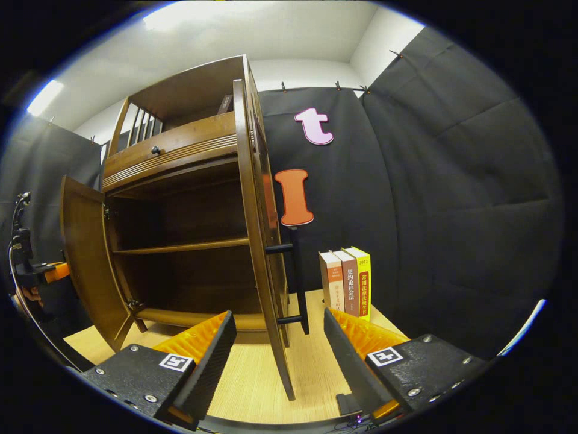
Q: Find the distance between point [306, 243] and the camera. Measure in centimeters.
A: Around 101.8 centimeters.
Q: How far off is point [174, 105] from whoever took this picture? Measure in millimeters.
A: Around 743 millimeters.
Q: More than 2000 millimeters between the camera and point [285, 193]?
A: Nope.
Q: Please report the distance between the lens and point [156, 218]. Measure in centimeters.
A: Around 82.4 centimeters.
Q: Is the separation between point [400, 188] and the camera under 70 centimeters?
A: Nope.
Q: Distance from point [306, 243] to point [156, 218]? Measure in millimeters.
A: Around 809 millimeters.
